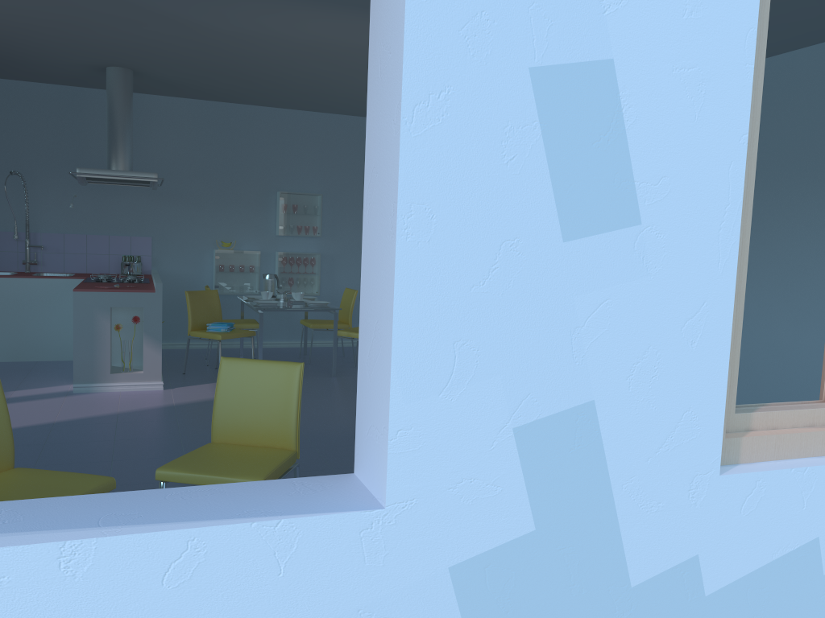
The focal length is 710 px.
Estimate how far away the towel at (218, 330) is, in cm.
597.6
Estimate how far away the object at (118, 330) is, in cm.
527.5
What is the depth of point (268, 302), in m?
6.21
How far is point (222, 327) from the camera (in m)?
5.96
